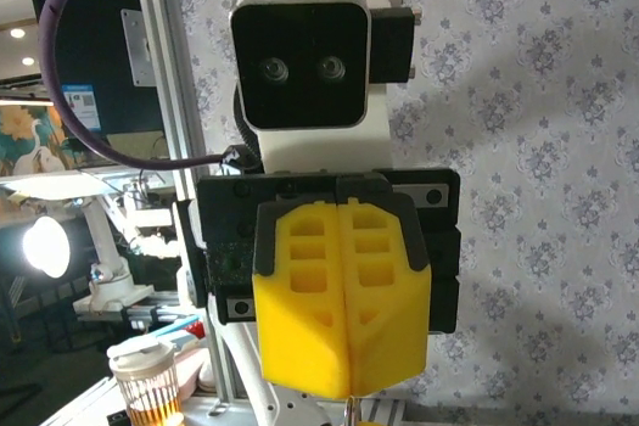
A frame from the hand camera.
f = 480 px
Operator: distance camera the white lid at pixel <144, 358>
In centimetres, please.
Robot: 68.6 centimetres.
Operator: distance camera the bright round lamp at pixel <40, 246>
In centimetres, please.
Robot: 100.4 centimetres.
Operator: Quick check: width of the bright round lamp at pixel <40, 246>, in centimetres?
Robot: 11.1 centimetres.
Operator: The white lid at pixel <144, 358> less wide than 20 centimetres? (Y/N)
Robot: Y.
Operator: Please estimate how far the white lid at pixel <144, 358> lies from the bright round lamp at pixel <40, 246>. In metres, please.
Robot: 0.510 metres.
